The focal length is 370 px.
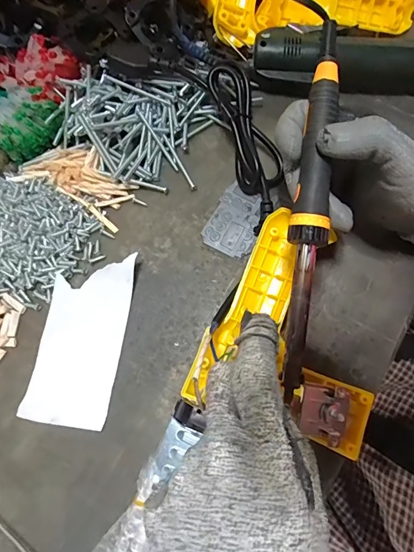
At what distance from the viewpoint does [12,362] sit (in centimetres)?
29.5

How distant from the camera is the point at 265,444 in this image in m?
0.155

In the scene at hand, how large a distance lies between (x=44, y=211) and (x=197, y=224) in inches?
5.03

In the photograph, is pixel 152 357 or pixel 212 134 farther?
pixel 212 134

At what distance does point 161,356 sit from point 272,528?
0.519ft

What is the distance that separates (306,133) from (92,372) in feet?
0.744

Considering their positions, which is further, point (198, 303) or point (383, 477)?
point (383, 477)

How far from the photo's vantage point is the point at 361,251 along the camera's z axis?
0.983ft

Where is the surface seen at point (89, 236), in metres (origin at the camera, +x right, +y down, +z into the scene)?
(-0.099, -0.035, 0.317)

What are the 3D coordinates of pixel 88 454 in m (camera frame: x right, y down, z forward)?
(-0.081, 0.123, 0.271)

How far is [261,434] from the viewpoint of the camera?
0.157 meters

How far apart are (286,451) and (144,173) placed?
0.828 ft

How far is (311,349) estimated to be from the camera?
281 millimetres

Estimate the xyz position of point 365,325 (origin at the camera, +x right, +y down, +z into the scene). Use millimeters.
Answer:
(122, 38, 280)

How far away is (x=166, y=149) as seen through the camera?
0.330 m

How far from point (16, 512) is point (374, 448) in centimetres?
32.7

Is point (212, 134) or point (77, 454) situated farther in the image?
point (212, 134)

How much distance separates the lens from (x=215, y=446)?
16.5 cm

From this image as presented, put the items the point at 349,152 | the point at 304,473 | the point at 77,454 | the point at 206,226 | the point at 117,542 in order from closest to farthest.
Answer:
1. the point at 304,473
2. the point at 349,152
3. the point at 117,542
4. the point at 77,454
5. the point at 206,226

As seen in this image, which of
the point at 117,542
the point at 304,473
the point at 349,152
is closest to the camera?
the point at 304,473

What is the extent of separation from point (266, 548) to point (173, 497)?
42mm

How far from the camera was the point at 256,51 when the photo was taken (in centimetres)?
32.2

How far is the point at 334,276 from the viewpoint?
11.60 inches
